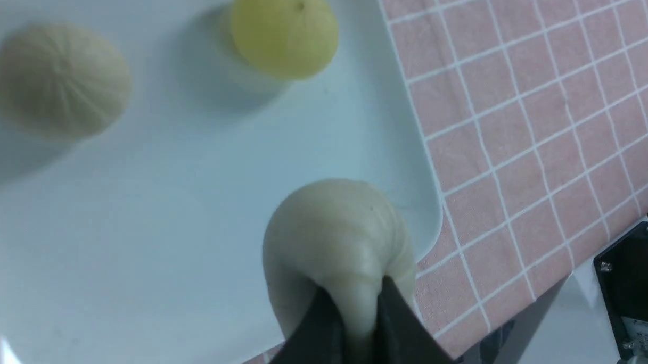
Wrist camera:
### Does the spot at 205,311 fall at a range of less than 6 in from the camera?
No.

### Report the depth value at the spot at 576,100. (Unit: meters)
The depth is 0.388 m.

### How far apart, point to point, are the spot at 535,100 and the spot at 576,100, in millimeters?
That's roughly 48 mm.

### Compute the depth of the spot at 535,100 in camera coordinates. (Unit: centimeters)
Looks like 36.7 cm.

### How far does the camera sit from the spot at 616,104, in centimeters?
Roughly 41.0 cm from the viewpoint.

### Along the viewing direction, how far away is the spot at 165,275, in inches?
8.5 in, roughly.

